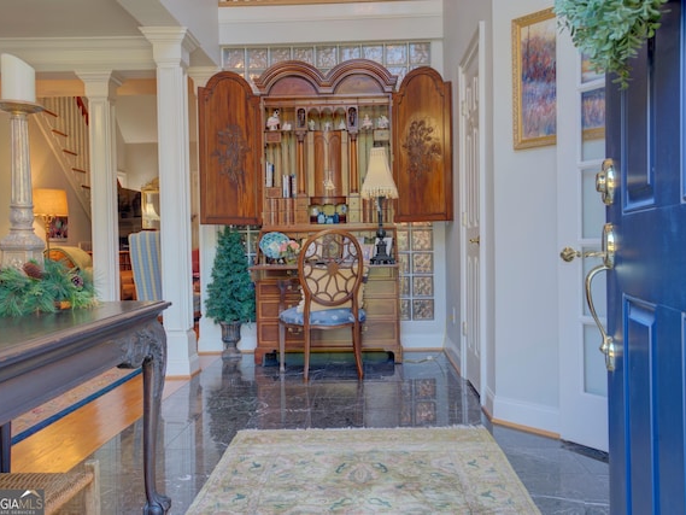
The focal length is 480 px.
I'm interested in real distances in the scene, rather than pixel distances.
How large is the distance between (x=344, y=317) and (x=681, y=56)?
3.14 m

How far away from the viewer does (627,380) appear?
961 mm

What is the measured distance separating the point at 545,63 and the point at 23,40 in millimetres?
4262

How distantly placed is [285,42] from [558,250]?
3.25 m

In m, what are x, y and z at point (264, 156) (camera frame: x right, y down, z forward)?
(-0.73, -0.95, 4.55)

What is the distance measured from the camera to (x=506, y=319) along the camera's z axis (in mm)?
2620

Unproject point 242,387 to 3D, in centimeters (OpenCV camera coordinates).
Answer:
(-71, 92, 345)

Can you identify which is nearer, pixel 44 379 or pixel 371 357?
pixel 44 379

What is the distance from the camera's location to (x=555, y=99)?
7.92 feet

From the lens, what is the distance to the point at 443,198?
4053 millimetres

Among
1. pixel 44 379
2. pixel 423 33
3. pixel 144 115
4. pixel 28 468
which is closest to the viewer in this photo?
pixel 44 379

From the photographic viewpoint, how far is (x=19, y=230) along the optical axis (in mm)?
1447

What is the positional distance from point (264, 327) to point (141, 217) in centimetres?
651

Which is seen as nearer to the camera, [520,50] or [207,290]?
[520,50]

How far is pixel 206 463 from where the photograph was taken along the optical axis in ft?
7.27

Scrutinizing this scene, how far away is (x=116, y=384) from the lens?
3625 mm

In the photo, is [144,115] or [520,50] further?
[144,115]

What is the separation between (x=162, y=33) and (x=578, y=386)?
362 cm

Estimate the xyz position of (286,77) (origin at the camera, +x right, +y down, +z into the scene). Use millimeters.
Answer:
(-505, -1607, 4340)

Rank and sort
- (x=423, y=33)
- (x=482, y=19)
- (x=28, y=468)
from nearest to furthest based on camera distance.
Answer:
(x=28, y=468) → (x=482, y=19) → (x=423, y=33)

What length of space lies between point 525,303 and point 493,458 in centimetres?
83

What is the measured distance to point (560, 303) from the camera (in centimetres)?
236

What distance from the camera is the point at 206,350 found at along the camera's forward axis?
4568mm
